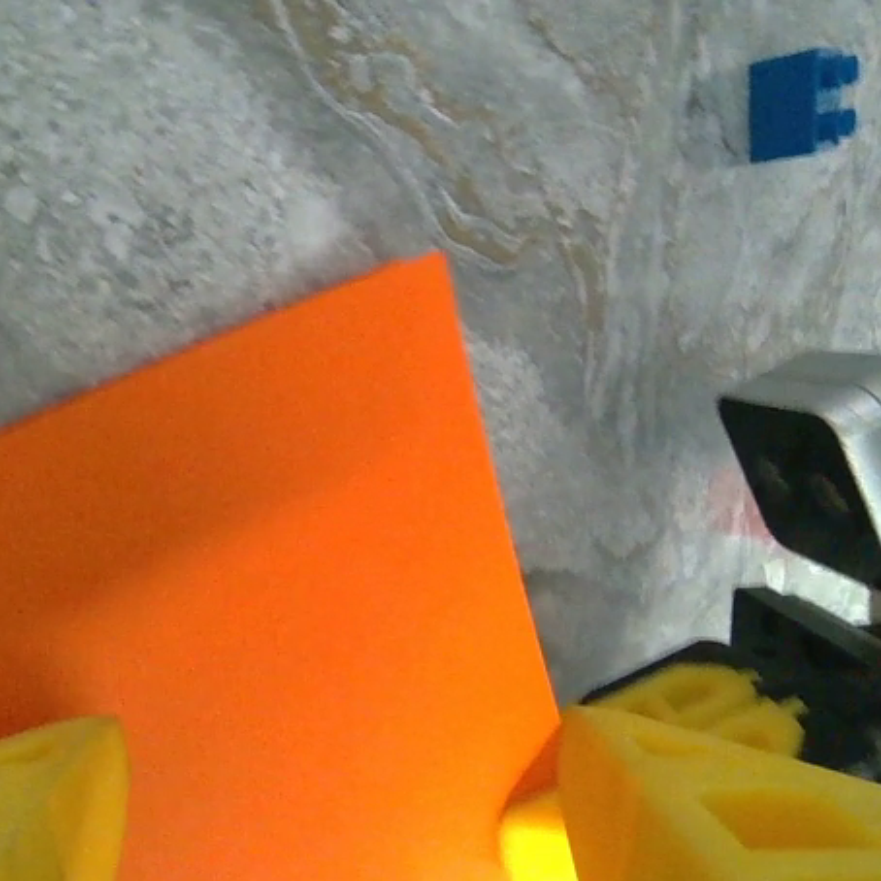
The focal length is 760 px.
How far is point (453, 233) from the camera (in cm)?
14.9
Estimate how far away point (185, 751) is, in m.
0.115
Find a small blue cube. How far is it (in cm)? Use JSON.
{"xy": [798, 115], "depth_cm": 24.3}
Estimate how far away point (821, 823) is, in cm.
6.7
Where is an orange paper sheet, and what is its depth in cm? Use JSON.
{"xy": [243, 552], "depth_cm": 11.8}
